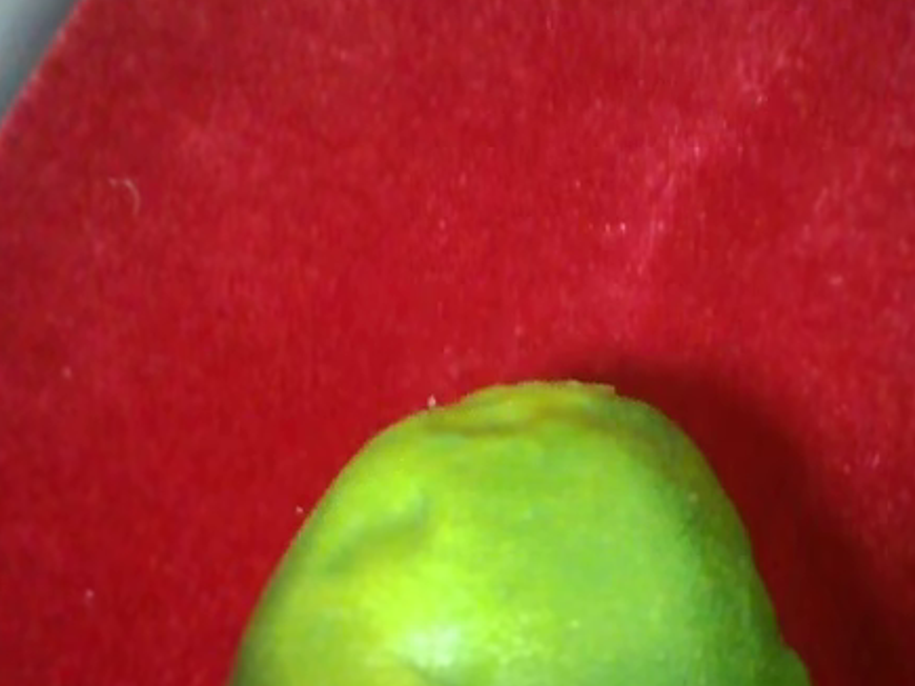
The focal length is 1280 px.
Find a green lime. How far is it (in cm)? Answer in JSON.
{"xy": [516, 678], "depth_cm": 11.7}
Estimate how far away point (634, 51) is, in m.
0.196
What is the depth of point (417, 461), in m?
0.136
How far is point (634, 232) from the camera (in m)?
0.188
